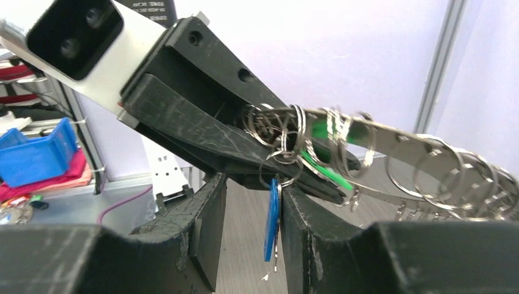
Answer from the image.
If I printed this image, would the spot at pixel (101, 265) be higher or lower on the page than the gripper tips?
lower
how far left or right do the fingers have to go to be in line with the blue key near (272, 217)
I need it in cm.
1.1 centimeters right
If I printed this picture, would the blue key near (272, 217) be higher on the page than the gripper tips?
no
